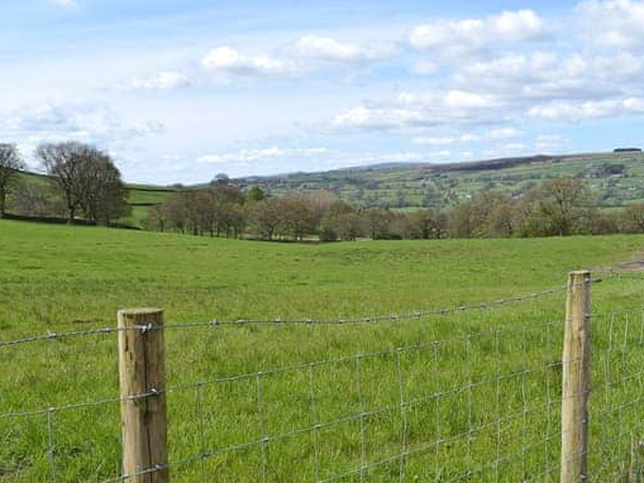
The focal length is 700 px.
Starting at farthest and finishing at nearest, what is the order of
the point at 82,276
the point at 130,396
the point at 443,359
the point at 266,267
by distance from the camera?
the point at 266,267 > the point at 82,276 > the point at 443,359 > the point at 130,396

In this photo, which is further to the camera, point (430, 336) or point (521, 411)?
point (430, 336)

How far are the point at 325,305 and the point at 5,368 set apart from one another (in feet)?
36.3

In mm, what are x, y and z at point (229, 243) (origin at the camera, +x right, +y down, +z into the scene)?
(-7879, 170, 59300)

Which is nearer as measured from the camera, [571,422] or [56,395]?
[571,422]

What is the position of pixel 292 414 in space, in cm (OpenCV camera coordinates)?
(-31, 183, 740)

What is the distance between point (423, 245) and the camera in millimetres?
54797

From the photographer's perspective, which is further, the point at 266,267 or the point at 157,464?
the point at 266,267

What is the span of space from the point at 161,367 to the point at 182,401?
466 centimetres

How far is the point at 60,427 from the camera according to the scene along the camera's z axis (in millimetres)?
6756

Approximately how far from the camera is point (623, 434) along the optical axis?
6915 mm

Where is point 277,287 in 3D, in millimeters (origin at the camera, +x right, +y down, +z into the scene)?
(-1753, 1827, 27538)

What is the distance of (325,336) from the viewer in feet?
36.9

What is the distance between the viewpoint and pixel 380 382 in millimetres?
8618

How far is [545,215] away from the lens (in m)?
80.4

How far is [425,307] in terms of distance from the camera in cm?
1883

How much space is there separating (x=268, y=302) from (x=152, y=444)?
17534mm

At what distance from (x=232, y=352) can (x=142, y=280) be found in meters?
19.8

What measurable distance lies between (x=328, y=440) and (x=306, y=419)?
1.97ft

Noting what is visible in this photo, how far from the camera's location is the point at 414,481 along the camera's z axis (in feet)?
19.7

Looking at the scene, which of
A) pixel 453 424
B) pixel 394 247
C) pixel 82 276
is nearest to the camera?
pixel 453 424

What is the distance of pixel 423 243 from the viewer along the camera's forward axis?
56965mm

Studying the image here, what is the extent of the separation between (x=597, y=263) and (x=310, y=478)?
37.1 meters
